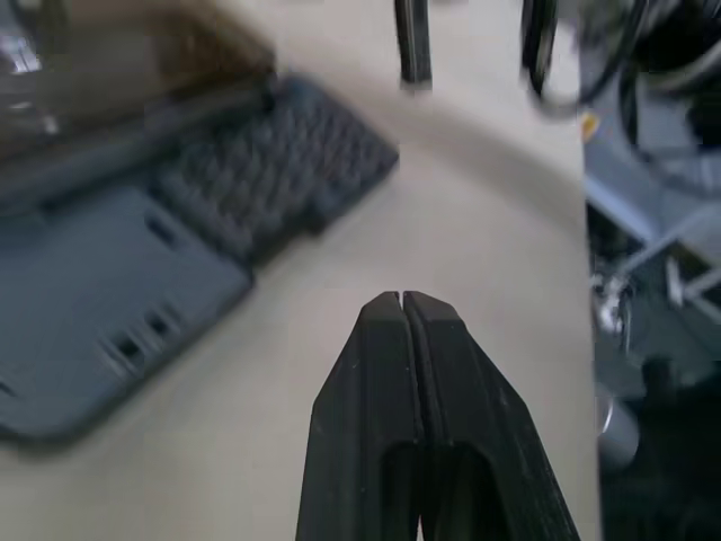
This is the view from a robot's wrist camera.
the spot at pixel <277, 141> depth from viewpoint ... 22.4 centimetres.
viewer distance to the spot at pixel <286, 173> ... 21.4 centimetres.
shallower of the spot at pixel <21, 195> and the spot at pixel <64, 471> ... The spot at pixel <64, 471>.
the spot at pixel <222, 180> depth ... 19.6 centimetres.
depth to the spot at pixel <453, 397> ... 6.3 centimetres.
the spot at pixel <322, 424> depth estimate ... 6.3 centimetres.
the spot at pixel <222, 180> ↔ the spot at pixel <453, 397> distance ... 16.3 centimetres.
Euclidean distance the spot at pixel <322, 424> to the spot at pixel <286, 173> ... 16.9 centimetres.
